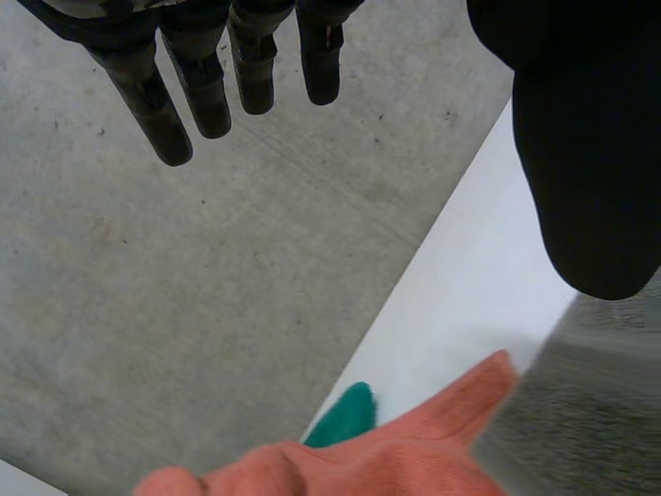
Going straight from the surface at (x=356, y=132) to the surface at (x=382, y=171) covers 7.3cm.
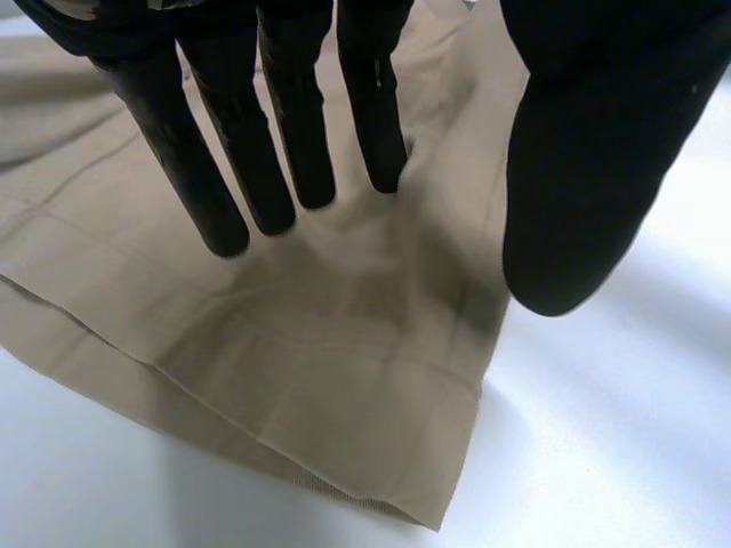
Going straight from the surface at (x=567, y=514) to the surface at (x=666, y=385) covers 8.6cm.
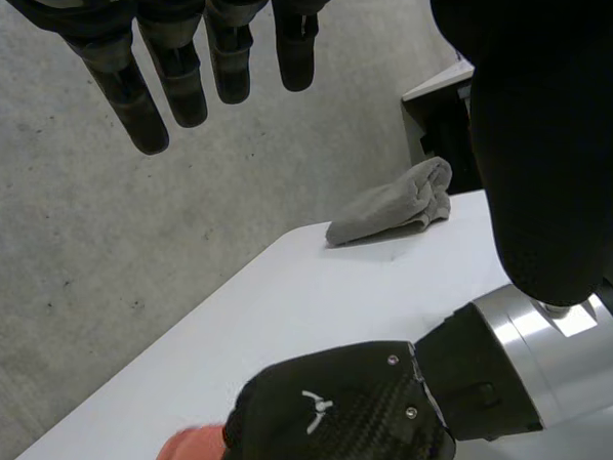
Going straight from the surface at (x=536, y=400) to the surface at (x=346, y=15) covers 153.2cm.
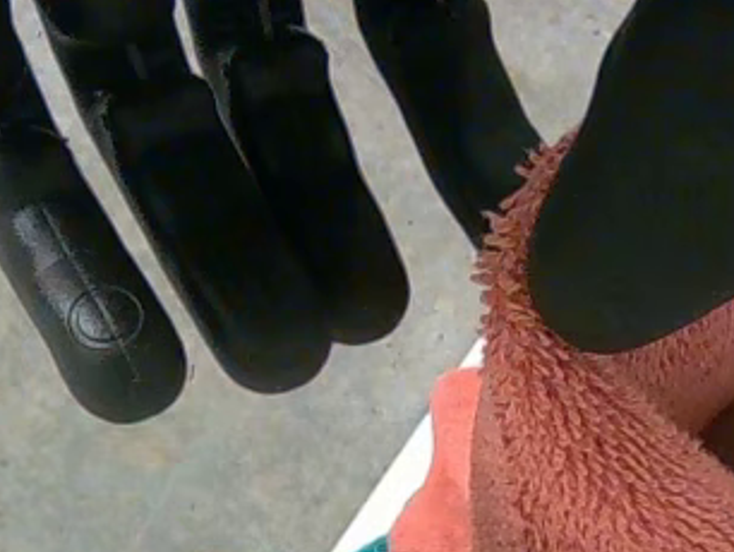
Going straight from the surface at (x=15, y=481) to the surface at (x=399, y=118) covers 35.6cm.
